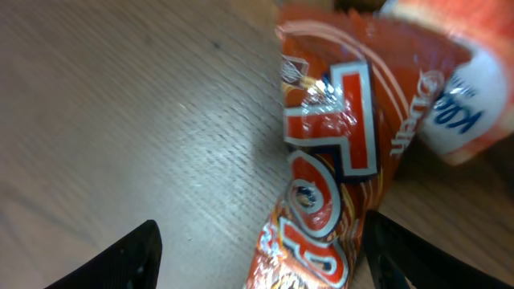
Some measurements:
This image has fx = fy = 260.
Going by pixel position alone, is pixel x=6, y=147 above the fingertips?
Yes

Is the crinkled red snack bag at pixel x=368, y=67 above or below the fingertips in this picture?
Above

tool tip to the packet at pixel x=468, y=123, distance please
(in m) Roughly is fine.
About 0.08 meters

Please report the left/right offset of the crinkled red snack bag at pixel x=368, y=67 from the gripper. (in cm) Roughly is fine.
Right: 3 centimeters

